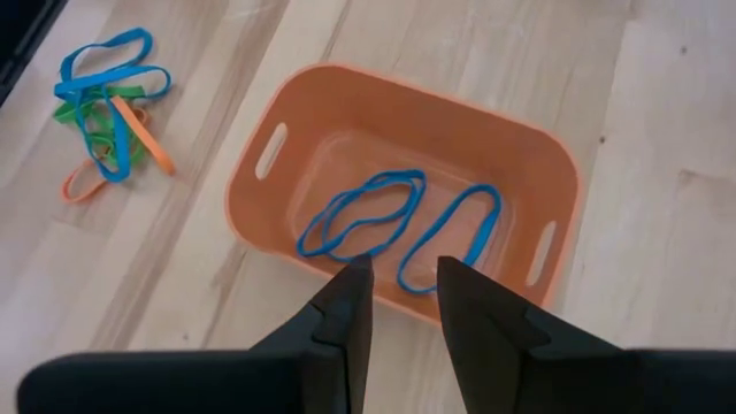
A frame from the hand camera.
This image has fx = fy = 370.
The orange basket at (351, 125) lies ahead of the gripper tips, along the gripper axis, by 14.1 cm.
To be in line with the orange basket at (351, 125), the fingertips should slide 2.2 cm to the left.
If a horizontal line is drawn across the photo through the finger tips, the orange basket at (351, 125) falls above it.
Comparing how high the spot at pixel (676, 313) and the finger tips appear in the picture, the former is lower.
